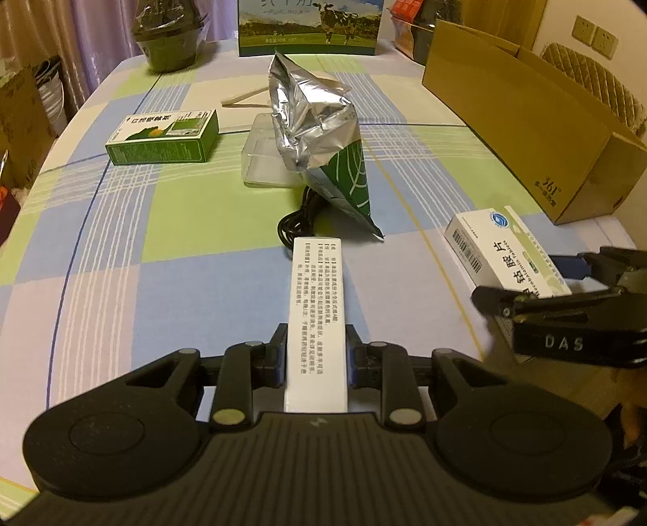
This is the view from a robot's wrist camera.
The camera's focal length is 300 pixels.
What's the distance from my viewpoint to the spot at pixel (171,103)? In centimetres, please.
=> 34.1 cm
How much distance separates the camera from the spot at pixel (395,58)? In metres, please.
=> 0.517 m
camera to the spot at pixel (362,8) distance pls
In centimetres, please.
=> 41.8 cm
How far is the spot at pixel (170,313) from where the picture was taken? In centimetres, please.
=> 17.3 cm
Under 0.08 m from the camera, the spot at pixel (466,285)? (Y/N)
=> N
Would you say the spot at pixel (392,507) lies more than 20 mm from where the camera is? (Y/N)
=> Y
